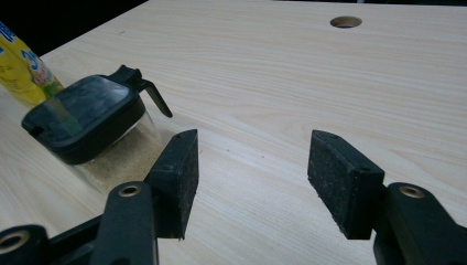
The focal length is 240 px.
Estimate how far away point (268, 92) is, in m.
0.301
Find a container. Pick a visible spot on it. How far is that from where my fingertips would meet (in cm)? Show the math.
Where the fingertips would meet: at (252, 146), depth ≈ 11.2 cm
Container: at (87, 125), depth ≈ 16.5 cm
Forward = object depth − fingertip depth = 16.5 − 11.2 = 5.3 cm
Right of the fingertips ≈ -11.0 cm
Down from the fingertips ≈ -1.1 cm
Straight-line distance = √(forward² + right² + down²) = √(5.3² + (-11.0)² + (-1.1)²) = 12.3 cm
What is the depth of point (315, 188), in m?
0.097
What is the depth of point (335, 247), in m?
0.167
